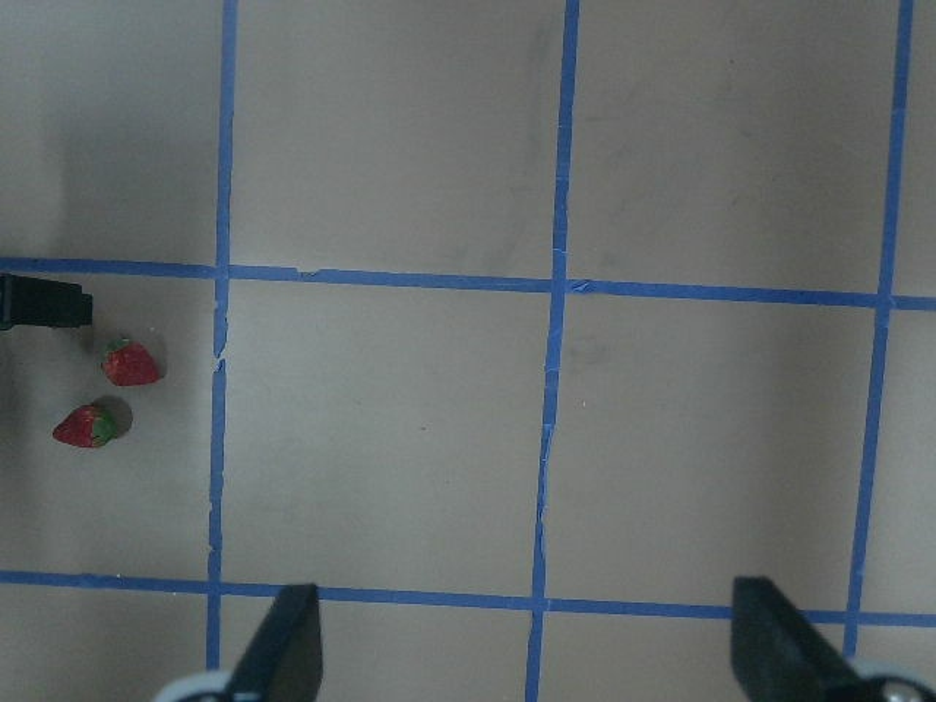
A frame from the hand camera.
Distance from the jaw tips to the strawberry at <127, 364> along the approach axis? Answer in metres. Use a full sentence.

Measured along the approach axis, the fingertips are short of the strawberry at <127, 364> by 0.311 m.

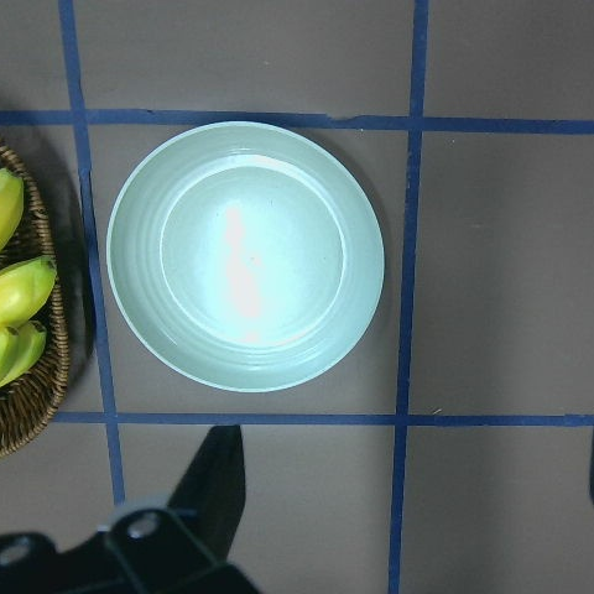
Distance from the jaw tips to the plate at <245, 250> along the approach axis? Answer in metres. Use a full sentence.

Measured along the approach axis, the fingertips are short of the plate at <245, 250> by 0.275 m.

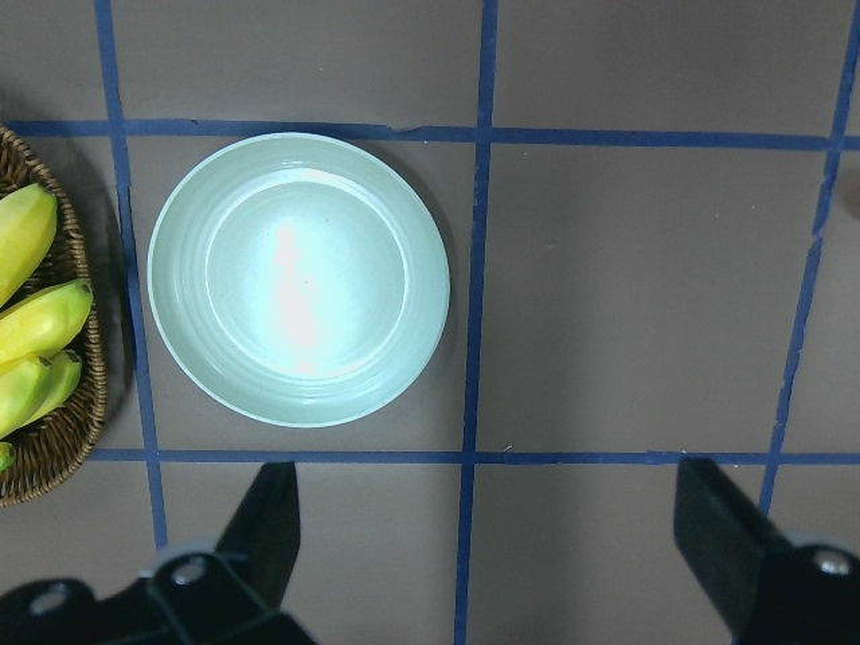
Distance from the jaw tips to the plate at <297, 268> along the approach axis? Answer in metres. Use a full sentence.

Measured along the approach axis, the fingertips are short of the plate at <297, 268> by 0.273 m.

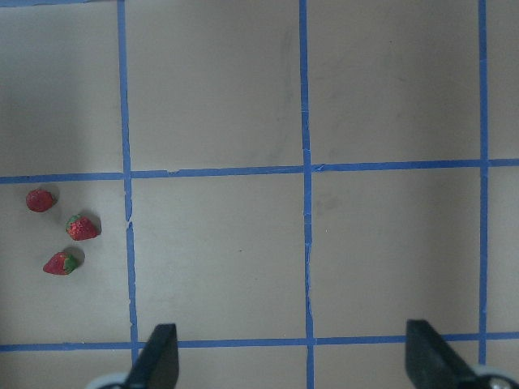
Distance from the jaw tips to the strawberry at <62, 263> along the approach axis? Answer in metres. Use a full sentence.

Measured along the approach axis, the fingertips are short of the strawberry at <62, 263> by 0.320 m.

